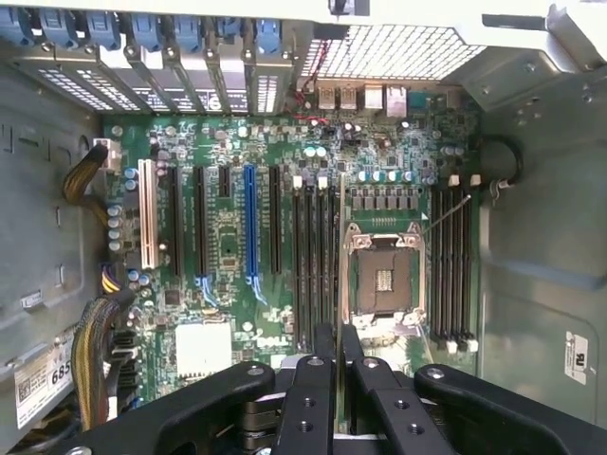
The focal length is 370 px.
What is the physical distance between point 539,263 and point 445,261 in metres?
0.08

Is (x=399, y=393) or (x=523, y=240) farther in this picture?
(x=523, y=240)

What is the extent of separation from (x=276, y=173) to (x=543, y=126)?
0.651 ft

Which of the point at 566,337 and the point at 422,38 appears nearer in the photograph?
the point at 422,38

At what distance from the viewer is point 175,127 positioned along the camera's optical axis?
0.993 feet

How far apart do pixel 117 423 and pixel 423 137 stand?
1.039 feet

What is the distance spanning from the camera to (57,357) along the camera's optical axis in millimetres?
240

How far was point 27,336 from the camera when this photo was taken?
0.685 feet

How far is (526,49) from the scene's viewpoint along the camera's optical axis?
200mm

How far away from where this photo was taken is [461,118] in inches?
13.13

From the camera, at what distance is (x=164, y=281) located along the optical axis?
1.010 feet

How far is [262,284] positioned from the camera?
12.51 inches

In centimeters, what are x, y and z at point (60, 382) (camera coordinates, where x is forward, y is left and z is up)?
(24.2, 15.9, -9.9)

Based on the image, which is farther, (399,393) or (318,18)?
(318,18)

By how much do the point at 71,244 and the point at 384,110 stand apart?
253 millimetres

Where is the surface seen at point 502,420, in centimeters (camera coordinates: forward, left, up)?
(8.4, -4.6, -4.3)

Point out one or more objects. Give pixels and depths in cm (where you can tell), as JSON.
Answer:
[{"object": "CPU socket", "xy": [383, 275], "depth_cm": 33.1}, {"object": "ram", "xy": [341, 245]}]

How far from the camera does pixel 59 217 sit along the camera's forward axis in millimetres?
244
